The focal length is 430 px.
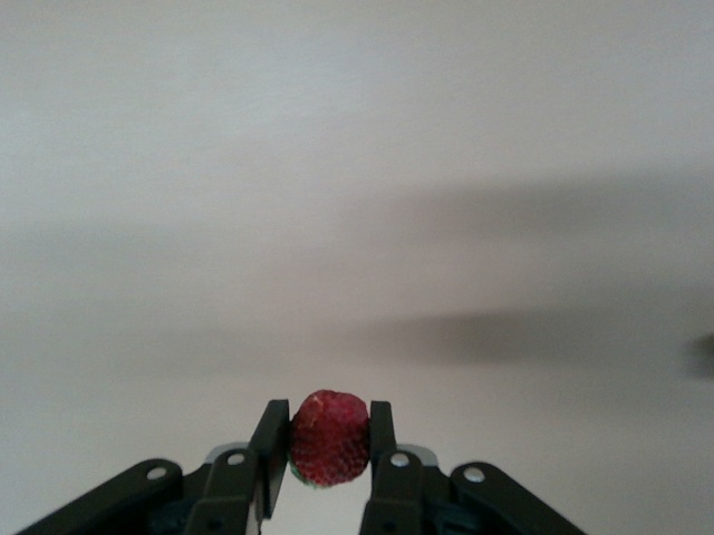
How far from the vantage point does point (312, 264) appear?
0.281 metres

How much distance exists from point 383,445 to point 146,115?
0.249 metres

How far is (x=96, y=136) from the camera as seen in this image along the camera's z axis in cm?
27.8

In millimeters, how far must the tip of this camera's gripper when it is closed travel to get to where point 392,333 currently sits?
128

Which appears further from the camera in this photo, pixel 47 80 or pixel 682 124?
pixel 47 80

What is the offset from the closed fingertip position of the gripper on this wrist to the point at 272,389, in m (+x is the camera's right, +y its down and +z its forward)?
(-0.052, 0.027, 0.148)

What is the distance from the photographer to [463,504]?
103 mm

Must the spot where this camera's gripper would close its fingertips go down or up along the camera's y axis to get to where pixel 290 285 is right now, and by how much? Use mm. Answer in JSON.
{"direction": "up", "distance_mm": 49}

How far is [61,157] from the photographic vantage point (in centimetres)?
28.5

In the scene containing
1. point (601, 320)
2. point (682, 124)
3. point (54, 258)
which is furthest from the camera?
point (54, 258)

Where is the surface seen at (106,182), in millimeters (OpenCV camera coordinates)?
(-169, -58, 286)

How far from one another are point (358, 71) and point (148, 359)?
0.821 ft

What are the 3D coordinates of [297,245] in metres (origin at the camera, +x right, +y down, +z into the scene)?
(-0.040, -0.015, 0.279)

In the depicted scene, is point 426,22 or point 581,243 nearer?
point 426,22

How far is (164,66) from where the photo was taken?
10.18 inches

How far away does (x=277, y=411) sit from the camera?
0.482ft

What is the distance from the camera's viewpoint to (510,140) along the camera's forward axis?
0.243 meters

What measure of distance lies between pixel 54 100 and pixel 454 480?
32.0 centimetres

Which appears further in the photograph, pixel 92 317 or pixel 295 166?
pixel 92 317

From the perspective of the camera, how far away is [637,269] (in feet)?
0.831

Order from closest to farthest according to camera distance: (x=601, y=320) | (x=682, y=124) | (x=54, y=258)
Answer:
(x=682, y=124) < (x=601, y=320) < (x=54, y=258)

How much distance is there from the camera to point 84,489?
368mm

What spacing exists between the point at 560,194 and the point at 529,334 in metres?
0.089

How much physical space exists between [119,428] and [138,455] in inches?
1.08

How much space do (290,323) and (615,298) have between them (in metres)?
0.206

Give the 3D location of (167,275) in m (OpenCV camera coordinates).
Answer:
(-0.133, 0.005, 0.298)

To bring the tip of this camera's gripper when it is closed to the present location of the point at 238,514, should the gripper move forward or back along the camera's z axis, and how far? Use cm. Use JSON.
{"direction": "back", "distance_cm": 7.6}
